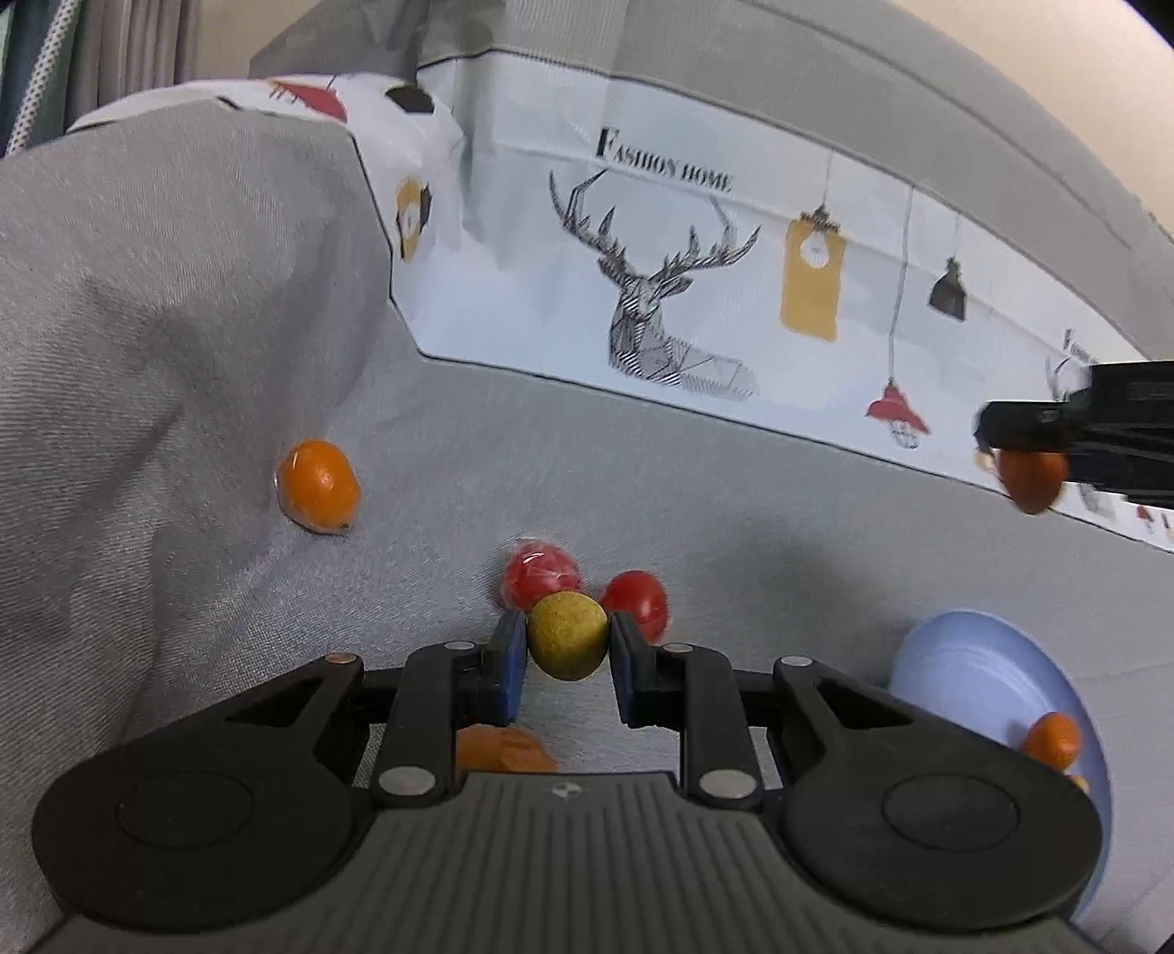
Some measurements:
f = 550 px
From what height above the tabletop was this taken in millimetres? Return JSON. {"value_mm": 193}
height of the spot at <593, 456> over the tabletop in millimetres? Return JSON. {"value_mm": 0}
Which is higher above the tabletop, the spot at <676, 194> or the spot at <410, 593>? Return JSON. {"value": "spot at <676, 194>"}
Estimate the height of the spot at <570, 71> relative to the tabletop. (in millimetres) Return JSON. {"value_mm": 204}
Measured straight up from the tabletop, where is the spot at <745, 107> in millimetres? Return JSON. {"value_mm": 214}
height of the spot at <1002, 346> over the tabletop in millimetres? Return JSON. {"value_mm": 105}
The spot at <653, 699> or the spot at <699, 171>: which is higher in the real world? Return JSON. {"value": "spot at <699, 171>"}
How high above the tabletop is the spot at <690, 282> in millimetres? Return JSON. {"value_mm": 50}
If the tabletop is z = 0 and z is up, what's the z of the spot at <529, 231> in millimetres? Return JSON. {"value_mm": 57}
